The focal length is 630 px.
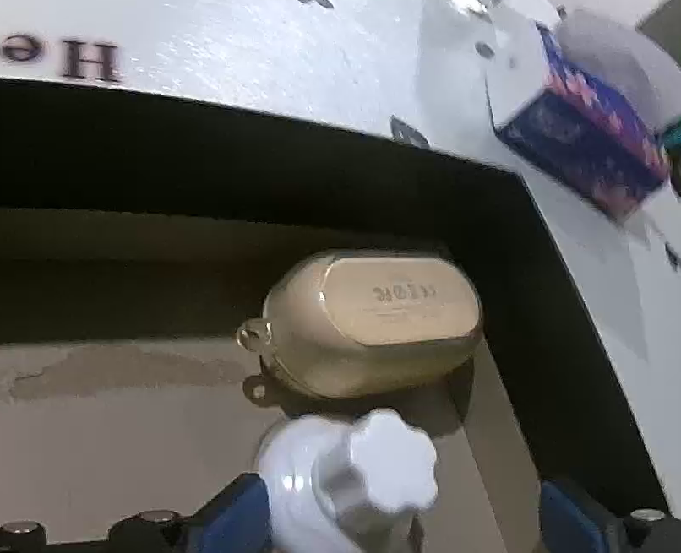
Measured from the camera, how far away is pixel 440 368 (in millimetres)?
196

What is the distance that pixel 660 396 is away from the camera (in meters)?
0.314

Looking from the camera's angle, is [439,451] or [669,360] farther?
[669,360]

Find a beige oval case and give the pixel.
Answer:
(378, 324)

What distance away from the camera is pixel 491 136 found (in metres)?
0.366

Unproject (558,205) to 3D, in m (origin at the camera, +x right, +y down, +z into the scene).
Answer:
(0.131, -0.045, 0.365)

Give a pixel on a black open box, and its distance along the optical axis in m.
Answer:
[585, 333], 0.185 m

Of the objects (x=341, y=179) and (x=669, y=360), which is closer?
(x=341, y=179)

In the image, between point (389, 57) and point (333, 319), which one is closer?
point (333, 319)

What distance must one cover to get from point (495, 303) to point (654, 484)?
0.082 metres

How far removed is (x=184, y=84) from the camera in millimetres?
251

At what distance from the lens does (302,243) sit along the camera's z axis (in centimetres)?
20.5

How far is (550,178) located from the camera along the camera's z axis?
0.378 meters

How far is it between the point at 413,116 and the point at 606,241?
5.98 inches

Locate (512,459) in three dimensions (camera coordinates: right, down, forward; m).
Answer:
(0.058, 0.062, 0.203)

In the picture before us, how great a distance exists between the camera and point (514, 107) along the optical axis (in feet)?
1.167

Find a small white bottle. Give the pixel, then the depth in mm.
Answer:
(345, 501), 139 mm

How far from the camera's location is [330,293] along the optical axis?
6.78 inches

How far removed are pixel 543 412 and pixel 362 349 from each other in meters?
0.068

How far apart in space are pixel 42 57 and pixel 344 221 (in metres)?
0.138
